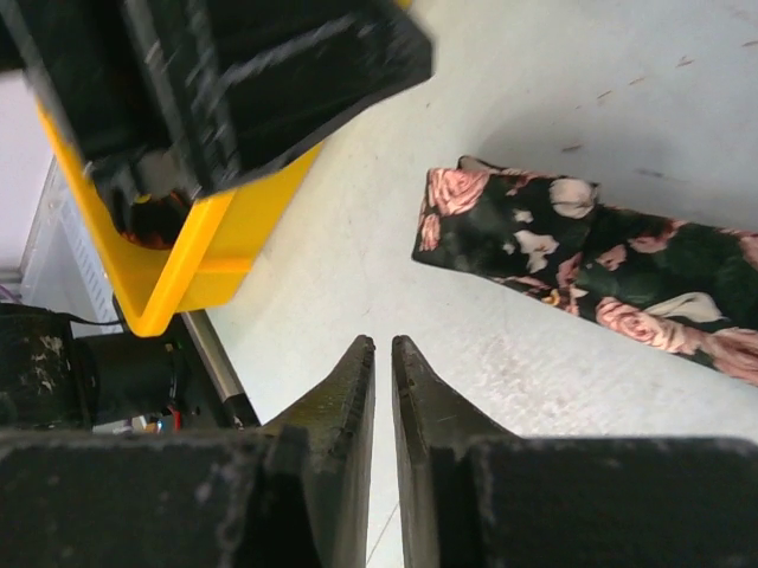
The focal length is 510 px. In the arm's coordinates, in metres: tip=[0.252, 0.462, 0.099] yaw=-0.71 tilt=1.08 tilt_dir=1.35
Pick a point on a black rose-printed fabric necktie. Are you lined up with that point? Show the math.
Black rose-printed fabric necktie: at (753, 302)
Where the gripper would land if lowered straight down: (515, 327)
Error right in the image: about 0.082 m
Error up in the image: about 0.012 m
Image right, in the arm's axes = (cos(yaw), sin(yaw)) = (cos(-0.71), sin(-0.71)) = (0.758, -0.652)
Image up, in the arm's axes = (-sin(yaw), cos(yaw)) = (0.652, 0.758)
Move = error right * image right + error up * image up = 0.082 * (0.758, -0.652) + 0.012 * (0.652, 0.758) = (0.070, -0.044) m
Goal = tip + move = (0.252, 0.462) + (0.070, -0.044) = (0.322, 0.418) m
Distance to move = sqrt(0.070^2 + (-0.044)^2) = 0.083 m
Lined up (within 0.02 m)? 0.083 >= 0.02, so no
